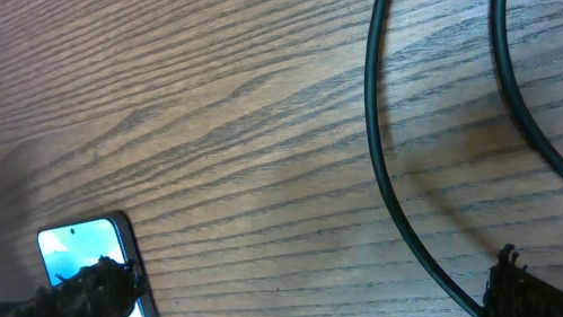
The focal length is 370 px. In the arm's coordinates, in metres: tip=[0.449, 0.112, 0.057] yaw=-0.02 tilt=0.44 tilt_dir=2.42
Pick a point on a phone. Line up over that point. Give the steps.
Phone: pixel (73, 244)
Where the gripper would land: (364, 207)
Offset right in the picture ≈ -0.171 m
Offset up in the picture ≈ -0.040 m
Picture right, in the arm's axes = (cos(yaw), sin(yaw)) = (cos(-0.02), sin(-0.02)) = (1.000, -0.020)
Picture up, in the arm's axes = (-sin(yaw), cos(yaw)) = (0.020, 1.000)
Move = offset right × picture right + offset up × picture up = -0.171 × (1.000, -0.020) + (-0.040) × (0.020, 1.000) = (-0.172, -0.037) m
Goal = tip + move = (0.449, 0.112) + (-0.172, -0.037) = (0.277, 0.075) m
Length of the move = √((-0.172)² + (-0.037)²) = 0.176 m
Lined up before moving (within 0.02 m)? 0.176 ≥ 0.02, so no
